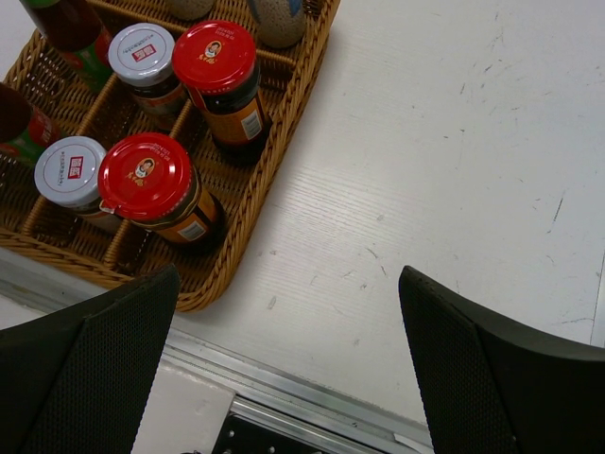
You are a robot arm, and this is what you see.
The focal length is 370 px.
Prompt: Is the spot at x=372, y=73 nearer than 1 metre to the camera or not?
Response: Yes

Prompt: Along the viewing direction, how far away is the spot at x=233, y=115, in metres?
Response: 0.314 metres

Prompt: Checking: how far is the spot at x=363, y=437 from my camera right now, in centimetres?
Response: 34.5 centimetres

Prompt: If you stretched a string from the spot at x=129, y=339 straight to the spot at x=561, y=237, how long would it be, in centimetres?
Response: 42.9 centimetres

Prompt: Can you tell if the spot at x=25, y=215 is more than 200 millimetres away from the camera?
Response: Yes

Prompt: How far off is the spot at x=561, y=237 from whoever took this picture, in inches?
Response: 15.3 inches

